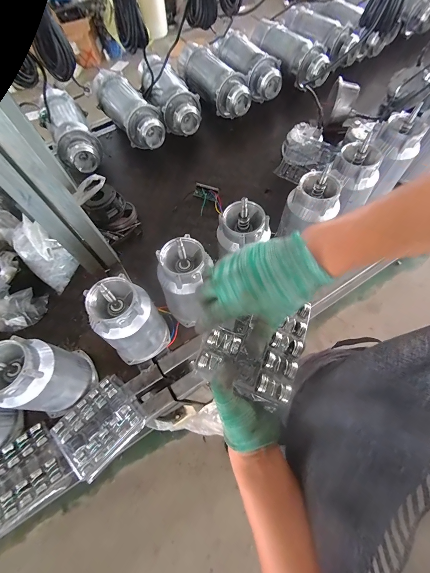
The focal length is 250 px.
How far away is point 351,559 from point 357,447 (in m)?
0.084

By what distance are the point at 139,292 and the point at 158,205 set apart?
42.9 centimetres

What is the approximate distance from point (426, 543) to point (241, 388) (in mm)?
188

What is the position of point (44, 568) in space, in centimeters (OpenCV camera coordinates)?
(-80.3, 132.9, 119.5)

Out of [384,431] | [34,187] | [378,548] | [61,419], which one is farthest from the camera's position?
[61,419]

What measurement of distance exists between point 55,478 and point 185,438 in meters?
0.869

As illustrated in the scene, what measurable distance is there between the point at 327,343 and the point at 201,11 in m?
1.460

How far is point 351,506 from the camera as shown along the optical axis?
224mm

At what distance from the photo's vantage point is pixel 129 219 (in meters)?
0.791

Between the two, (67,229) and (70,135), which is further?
(70,135)

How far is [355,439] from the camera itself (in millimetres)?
259

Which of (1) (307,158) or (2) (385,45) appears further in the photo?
(2) (385,45)

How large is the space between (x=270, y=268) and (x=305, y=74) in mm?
1149

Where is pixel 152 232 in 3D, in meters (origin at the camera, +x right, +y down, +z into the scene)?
(-0.190, -0.164, 0.774)

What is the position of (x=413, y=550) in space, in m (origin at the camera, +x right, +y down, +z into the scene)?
(0.125, 0.167, 0.160)

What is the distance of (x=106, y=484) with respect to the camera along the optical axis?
1.183 m

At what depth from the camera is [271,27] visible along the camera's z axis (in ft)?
3.451

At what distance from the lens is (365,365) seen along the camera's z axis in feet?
0.896

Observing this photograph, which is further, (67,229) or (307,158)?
(307,158)

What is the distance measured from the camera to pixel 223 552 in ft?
3.610

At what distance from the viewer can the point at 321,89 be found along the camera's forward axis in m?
1.035

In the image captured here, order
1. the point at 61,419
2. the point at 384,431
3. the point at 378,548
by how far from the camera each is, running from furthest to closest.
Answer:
the point at 61,419 > the point at 384,431 > the point at 378,548

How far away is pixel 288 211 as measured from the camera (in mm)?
615
